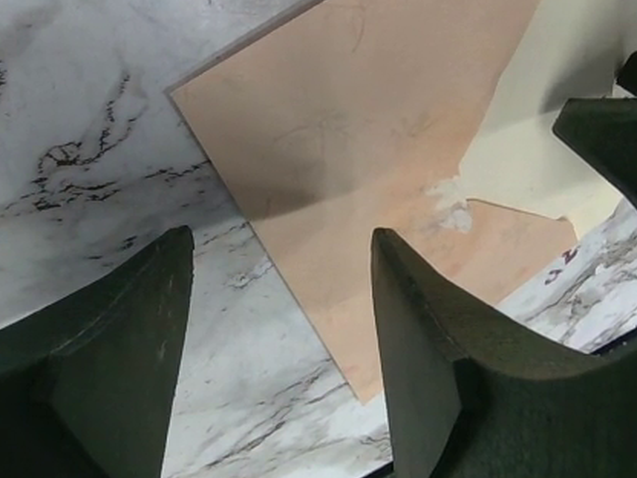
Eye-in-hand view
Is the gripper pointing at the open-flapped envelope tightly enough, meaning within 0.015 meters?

no

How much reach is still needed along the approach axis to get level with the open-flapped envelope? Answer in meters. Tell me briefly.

0.036 meters along the approach axis.

